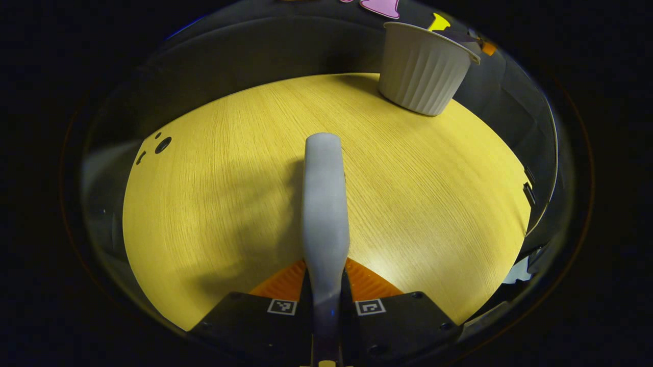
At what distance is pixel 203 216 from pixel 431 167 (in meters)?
0.311

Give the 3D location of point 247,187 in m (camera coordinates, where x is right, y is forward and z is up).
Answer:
(-0.090, 0.172, 0.000)

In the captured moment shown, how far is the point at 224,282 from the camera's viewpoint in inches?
4.68

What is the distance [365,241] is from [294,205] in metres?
0.083

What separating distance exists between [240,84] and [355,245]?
1.378 feet

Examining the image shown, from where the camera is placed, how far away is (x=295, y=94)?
275 mm

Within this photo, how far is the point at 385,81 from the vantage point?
253mm

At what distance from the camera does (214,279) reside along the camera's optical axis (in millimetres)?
118

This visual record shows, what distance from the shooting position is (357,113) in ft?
0.813

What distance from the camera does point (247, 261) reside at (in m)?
0.134

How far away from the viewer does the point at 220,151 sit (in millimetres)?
196

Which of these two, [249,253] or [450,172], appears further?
[450,172]

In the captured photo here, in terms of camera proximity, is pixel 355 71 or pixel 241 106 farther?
pixel 355 71

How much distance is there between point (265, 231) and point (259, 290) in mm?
80

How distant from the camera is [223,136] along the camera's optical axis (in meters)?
0.211

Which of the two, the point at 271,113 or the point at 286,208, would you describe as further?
the point at 271,113

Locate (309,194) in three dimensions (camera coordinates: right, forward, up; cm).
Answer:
(-1.2, 12.1, -0.6)
